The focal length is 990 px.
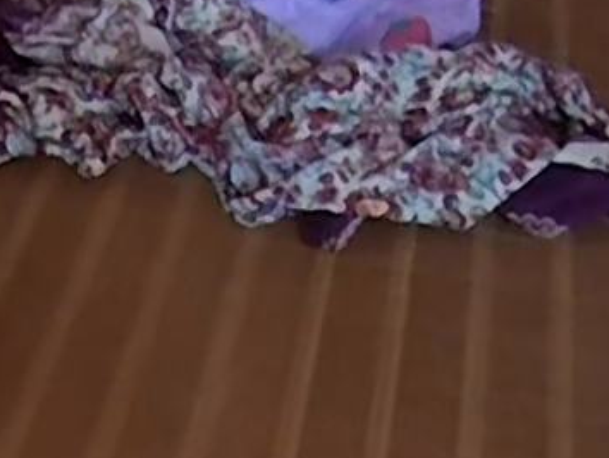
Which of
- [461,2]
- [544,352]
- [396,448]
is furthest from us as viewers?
[461,2]

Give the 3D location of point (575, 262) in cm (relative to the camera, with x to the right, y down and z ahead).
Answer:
(36.8, 4.9, 140.3)

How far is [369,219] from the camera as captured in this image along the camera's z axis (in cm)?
139.3

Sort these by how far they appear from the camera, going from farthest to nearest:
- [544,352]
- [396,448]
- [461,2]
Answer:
1. [461,2]
2. [544,352]
3. [396,448]

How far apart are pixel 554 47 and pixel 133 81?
0.897 meters

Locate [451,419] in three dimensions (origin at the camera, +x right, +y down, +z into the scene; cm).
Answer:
(17.7, 23.1, 120.2)

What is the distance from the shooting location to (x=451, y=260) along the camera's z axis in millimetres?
1364

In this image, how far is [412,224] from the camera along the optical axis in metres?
1.390

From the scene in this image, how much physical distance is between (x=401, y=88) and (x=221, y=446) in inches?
24.00

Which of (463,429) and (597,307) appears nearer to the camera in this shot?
(463,429)

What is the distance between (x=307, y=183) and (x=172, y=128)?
21.1 centimetres

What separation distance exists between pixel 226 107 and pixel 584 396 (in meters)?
0.638

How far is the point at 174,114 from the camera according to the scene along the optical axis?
4.678 ft

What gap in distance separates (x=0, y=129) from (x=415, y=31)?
26.78 inches

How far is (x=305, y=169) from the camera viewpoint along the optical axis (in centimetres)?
140.5

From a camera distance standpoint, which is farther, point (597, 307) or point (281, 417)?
point (597, 307)

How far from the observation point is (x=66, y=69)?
4.951ft

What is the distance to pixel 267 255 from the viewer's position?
4.538 feet

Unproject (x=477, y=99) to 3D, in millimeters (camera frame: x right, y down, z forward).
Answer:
(242, -181, 1463)

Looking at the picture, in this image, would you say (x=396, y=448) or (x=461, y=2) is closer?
(x=396, y=448)

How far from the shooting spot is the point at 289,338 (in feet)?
4.209

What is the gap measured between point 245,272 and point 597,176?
1.645 ft

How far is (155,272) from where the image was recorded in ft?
4.415
